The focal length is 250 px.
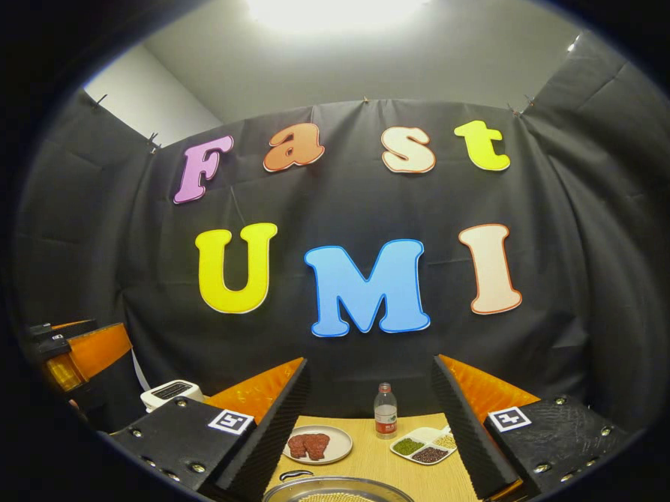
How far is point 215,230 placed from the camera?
742 mm

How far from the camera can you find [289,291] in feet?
2.293

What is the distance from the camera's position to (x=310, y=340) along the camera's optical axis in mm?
667

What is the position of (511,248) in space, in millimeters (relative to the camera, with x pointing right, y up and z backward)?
(532, 16, -592)

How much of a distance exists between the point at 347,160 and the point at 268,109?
1.525m

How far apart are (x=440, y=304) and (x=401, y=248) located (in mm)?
218

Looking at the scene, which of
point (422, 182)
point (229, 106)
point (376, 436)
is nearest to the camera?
point (376, 436)

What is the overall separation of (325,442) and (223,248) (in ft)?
2.392

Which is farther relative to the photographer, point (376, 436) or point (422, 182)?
point (422, 182)

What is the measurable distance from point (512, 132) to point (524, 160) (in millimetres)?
169

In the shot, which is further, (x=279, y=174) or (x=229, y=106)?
(x=229, y=106)

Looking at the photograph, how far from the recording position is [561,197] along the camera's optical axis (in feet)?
1.709

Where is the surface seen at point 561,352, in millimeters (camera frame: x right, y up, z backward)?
(697, -360, -433)

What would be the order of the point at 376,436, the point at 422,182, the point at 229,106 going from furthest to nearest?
the point at 229,106 → the point at 422,182 → the point at 376,436

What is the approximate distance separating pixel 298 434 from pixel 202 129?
2293mm

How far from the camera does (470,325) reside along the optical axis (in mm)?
584

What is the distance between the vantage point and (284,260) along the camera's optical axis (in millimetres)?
717

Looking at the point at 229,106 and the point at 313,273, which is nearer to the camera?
the point at 313,273

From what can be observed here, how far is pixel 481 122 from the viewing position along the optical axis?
27.49 inches

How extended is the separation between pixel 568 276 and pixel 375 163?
756mm

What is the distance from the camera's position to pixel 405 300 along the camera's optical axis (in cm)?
64.3

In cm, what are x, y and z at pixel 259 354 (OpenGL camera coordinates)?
(-24.8, -36.3, -67.6)

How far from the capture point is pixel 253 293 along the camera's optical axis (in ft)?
2.302
